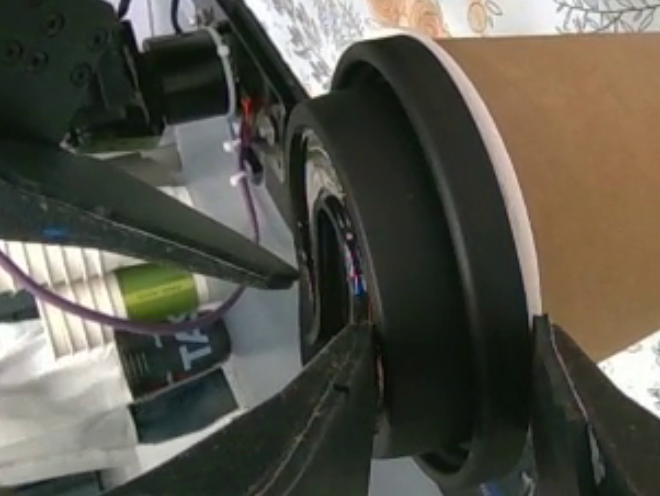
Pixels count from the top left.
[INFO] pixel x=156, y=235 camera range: 18.9 cm
